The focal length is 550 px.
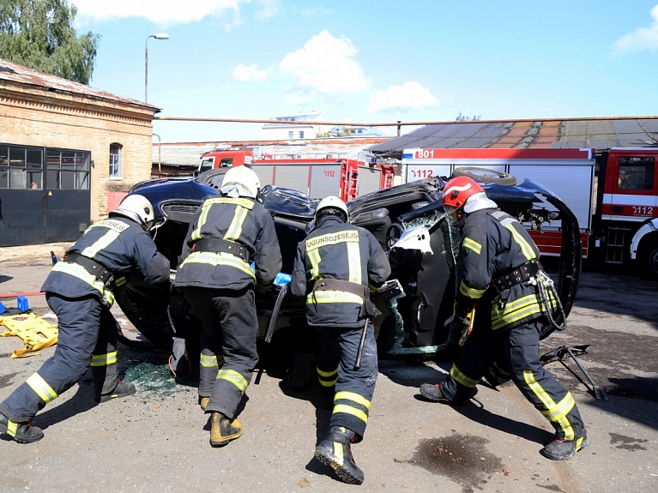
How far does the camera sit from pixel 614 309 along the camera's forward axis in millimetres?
7739

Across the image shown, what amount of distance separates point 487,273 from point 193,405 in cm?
229

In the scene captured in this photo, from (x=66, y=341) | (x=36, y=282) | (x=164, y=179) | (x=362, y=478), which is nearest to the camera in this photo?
(x=362, y=478)

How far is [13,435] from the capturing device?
11.0ft

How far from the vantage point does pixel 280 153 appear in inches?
735

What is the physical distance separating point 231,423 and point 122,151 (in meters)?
14.5

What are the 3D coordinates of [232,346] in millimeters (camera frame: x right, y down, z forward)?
(-637, 665, 3653)

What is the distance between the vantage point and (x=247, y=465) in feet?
10.5

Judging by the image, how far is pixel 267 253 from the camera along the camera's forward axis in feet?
12.5

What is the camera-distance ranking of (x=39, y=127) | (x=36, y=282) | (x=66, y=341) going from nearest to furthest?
(x=66, y=341) → (x=36, y=282) → (x=39, y=127)

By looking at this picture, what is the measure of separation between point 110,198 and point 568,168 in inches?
458

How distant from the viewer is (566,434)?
3337 millimetres

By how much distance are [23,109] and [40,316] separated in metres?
9.14

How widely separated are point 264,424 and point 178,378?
1.13 metres

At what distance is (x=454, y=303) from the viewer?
173 inches

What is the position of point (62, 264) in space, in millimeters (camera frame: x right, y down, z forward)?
(-1804, 122, 3730)

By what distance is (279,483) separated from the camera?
2.99m

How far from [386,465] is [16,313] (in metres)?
5.14

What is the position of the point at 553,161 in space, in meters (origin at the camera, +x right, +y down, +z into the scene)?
(4.86, -1.84, 11.92)

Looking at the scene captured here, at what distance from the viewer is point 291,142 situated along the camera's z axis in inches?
1030

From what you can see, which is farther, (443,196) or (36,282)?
(36,282)

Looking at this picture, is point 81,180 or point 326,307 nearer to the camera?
point 326,307

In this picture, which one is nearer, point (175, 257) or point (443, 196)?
point (443, 196)
